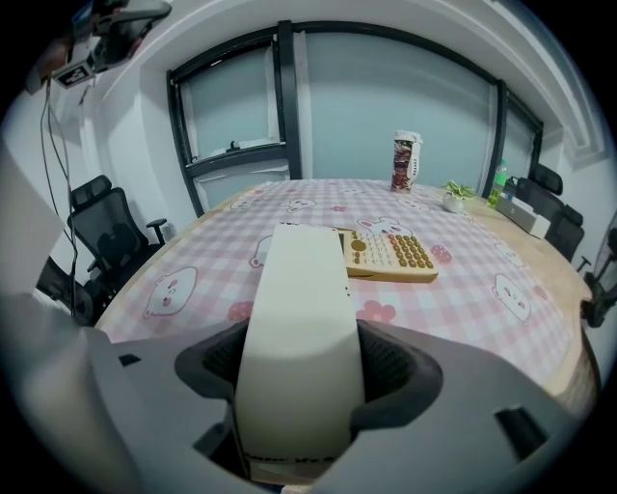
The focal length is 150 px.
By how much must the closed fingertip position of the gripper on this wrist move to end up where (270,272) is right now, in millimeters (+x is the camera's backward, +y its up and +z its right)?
(-1, 35, -21)

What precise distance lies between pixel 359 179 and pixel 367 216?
15.25 inches

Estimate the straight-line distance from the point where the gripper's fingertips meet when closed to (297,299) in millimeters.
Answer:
20

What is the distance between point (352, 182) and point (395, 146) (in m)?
0.203

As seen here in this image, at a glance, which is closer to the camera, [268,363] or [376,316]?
[268,363]

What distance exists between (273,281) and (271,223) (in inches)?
6.74

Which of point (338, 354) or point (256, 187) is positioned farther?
point (256, 187)

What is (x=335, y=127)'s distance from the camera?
762 mm

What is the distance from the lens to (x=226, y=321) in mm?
106

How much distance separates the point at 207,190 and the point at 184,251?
116.2cm

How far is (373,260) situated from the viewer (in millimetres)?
130

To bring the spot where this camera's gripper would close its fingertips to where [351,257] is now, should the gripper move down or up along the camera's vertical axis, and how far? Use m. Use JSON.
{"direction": "up", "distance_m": 0.045}

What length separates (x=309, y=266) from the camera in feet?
0.366

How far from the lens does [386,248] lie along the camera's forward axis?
14.5 cm

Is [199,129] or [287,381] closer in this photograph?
[287,381]

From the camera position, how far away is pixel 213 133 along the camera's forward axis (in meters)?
0.795

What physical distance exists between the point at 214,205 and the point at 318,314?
4.507 ft

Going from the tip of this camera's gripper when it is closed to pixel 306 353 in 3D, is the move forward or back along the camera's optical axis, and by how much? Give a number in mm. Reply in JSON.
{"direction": "back", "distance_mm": 31}

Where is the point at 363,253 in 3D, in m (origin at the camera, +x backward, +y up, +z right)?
(-0.139, -0.004, 0.057)

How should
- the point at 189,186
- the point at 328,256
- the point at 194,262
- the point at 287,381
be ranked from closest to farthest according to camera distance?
the point at 287,381
the point at 328,256
the point at 194,262
the point at 189,186

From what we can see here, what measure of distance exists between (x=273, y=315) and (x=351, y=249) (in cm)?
9.6

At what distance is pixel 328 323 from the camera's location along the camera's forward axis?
3.50 inches

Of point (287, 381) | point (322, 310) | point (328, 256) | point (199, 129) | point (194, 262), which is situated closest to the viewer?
point (287, 381)

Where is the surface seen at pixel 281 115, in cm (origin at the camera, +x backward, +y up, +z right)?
(-67.6, 79.0, -15.3)

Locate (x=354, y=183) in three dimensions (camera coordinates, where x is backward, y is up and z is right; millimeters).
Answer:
(-495, 239, 174)

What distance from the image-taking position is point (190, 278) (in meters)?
0.148

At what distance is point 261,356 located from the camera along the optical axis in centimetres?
7.3
